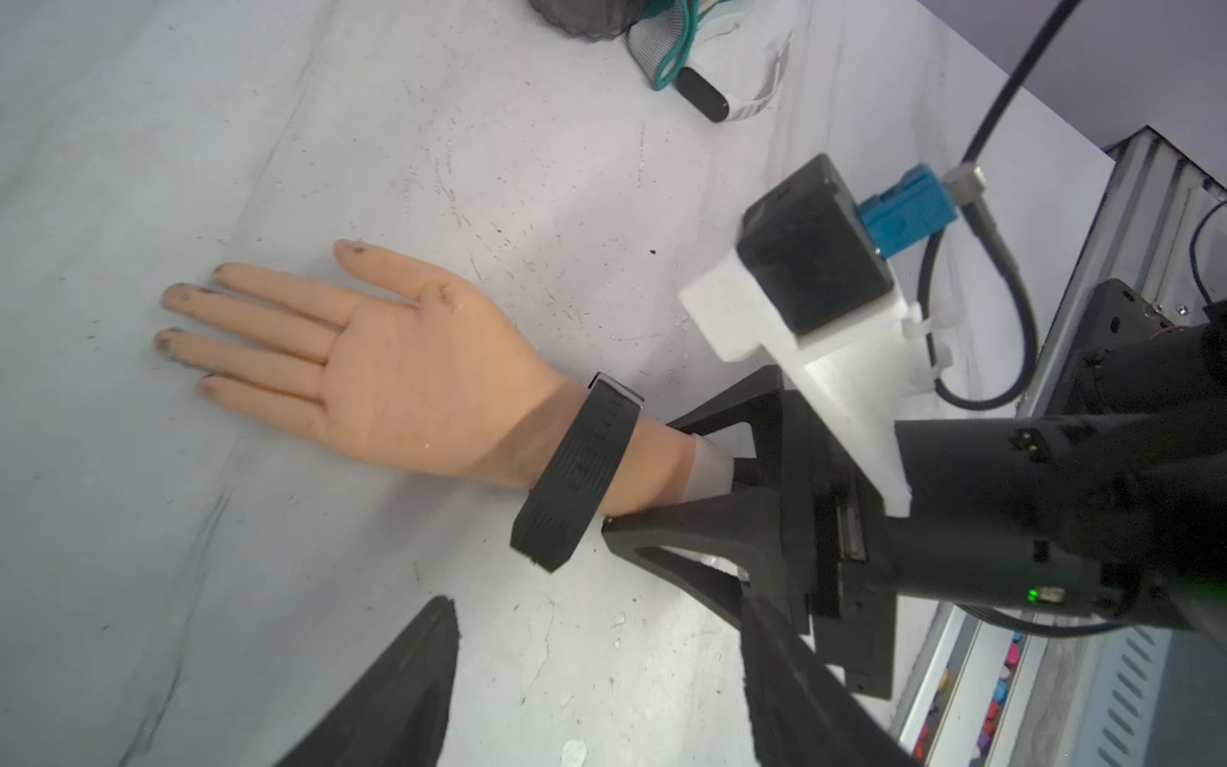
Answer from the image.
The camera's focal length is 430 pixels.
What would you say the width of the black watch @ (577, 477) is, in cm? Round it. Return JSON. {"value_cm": 2}
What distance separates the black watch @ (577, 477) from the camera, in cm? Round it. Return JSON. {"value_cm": 16}
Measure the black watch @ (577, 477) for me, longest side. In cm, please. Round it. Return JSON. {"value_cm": 7}
